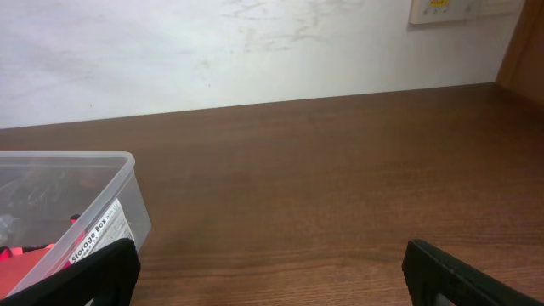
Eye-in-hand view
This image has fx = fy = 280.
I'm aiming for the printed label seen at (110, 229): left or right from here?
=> left
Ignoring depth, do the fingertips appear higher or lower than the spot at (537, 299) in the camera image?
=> higher
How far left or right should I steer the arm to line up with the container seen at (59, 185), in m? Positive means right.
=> -0.252
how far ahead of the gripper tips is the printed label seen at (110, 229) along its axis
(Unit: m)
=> 0.124
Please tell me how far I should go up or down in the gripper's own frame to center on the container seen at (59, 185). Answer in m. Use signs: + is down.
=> 0.101
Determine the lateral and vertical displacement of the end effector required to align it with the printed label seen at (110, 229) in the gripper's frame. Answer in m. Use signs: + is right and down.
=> (-0.145, 0.097)
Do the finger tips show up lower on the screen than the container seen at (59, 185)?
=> yes
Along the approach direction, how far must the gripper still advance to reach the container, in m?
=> 0.206
